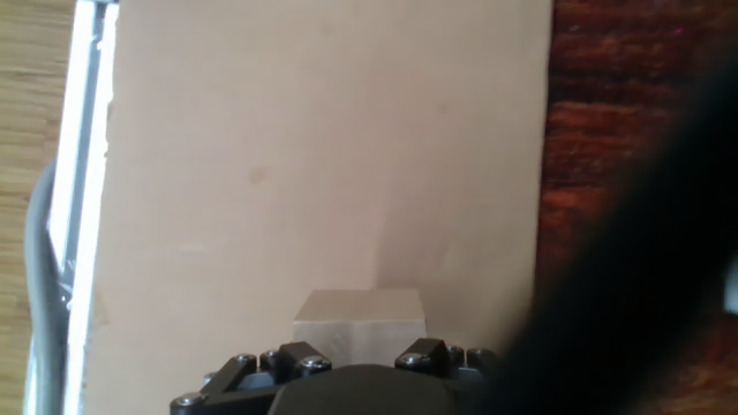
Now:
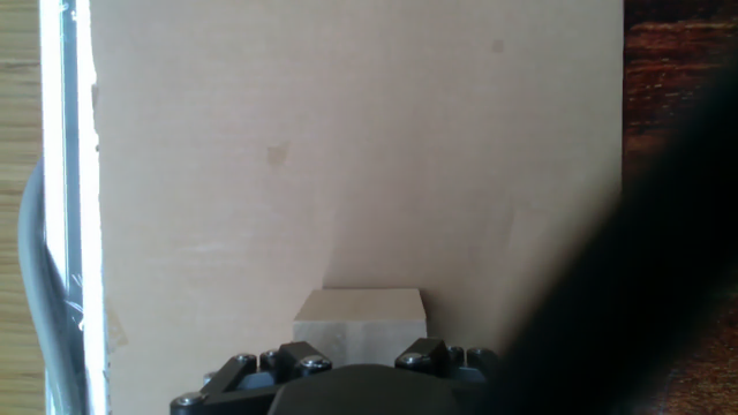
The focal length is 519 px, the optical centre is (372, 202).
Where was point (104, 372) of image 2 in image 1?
[84, 347]
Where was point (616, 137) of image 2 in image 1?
[535, 190]
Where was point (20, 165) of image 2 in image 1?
[17, 168]
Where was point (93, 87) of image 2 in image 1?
[109, 104]
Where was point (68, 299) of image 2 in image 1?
[61, 280]
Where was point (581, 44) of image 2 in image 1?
[512, 113]
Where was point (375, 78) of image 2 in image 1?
[344, 122]
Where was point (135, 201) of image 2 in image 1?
[131, 202]
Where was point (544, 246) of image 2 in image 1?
[470, 274]
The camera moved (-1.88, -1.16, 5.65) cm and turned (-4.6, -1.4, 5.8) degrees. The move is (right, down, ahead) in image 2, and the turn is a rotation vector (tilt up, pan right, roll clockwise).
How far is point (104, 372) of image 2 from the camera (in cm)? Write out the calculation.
Match in image 1: (84, 347)
Lens distortion: small
With the camera's turn undone = (84, 347) rotated by (4.6, 1.4, -5.8) degrees = (120, 328)
Shift in y = 328 − 372 = -44 px
Pixels from centre = 328 − 202 = 126 px
Depth = (focal length × move down − pixels from centre × move ahead) ÷ shift = (519 × (-1.16) − 126 × 5.65) ÷ (-44) = (-602.04 − 711.9) ÷ (-44) = -1313.94 ÷ (-44) = 29.9 cm
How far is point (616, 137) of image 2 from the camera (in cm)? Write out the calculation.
Match in image 1: (535, 190)
Lens distortion: small
With the camera's turn undone = (535, 190) rotated by (4.6, 1.4, -5.8) degrees = (546, 131)
Shift in x = 546 − 616 = -70 px
Pixels from centre = 546 − 372 = 174 px
Depth = (focal length × move right − pixels from centre × move ahead) ÷ shift = (519 × (-1.88) − 174 × 5.65) ÷ (-70) = (-975.72 − 983.1) ÷ (-70) = -1958.82 ÷ (-70) = 28.0 cm
